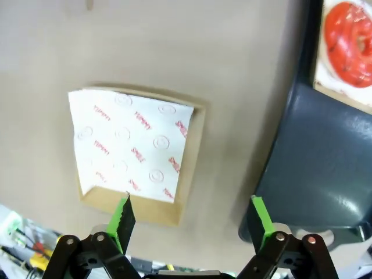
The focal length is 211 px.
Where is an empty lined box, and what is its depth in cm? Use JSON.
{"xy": [194, 151], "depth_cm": 23.8}
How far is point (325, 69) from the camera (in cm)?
16.6
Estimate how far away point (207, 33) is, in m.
0.192
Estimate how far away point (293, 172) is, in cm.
23.6
